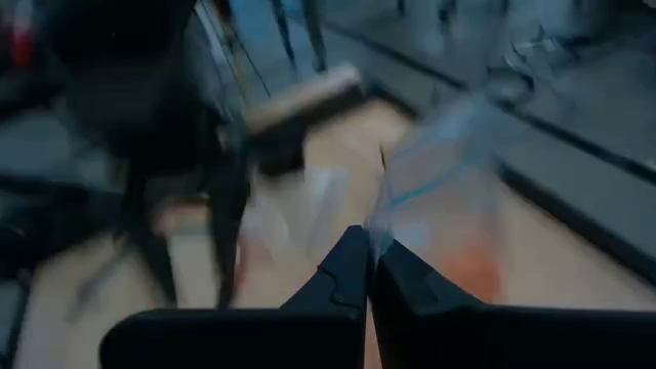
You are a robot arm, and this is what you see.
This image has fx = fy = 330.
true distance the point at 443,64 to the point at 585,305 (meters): 2.1
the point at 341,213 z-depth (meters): 0.5
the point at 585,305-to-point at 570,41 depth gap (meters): 1.7
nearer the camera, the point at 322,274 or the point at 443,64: point at 322,274
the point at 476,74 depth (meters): 2.0
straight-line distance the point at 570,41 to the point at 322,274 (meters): 2.6
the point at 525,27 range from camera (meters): 2.3
